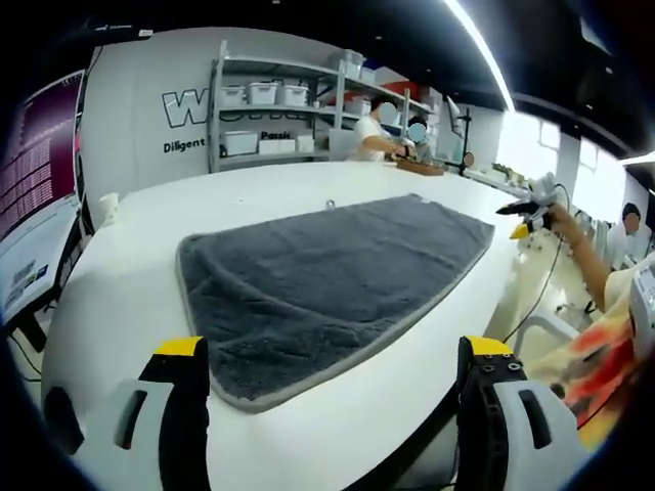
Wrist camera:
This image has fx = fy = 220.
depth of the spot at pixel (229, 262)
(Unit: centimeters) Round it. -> 29
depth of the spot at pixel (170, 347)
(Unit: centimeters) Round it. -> 8
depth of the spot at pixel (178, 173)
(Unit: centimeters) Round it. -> 200
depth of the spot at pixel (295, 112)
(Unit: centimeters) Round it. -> 264
